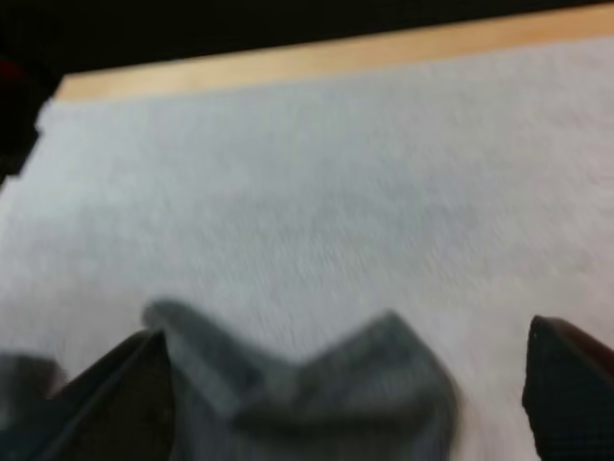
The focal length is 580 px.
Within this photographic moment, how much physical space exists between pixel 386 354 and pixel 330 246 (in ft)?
0.321

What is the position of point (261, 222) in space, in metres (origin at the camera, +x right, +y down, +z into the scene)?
(-0.044, -0.014, 0.487)

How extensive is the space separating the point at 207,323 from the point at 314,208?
12.5 centimetres

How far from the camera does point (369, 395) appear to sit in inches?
15.11

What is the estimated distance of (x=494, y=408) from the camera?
348mm

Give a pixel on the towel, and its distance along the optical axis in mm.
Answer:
[317,400], 398 mm

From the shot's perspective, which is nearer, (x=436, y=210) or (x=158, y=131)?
(x=436, y=210)

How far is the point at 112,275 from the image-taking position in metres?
0.534

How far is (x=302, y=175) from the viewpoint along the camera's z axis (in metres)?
0.490

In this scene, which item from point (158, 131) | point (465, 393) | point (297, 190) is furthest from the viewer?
point (158, 131)

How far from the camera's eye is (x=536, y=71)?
435 mm

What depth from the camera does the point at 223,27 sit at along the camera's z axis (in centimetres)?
64.2

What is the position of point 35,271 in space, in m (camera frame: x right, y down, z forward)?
(-0.274, 0.031, 0.580)

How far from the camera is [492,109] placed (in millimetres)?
437

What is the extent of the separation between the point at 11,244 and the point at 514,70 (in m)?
0.515

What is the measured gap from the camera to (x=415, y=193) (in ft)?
1.425

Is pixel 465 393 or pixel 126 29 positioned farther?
pixel 126 29

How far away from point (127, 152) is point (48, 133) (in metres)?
0.141
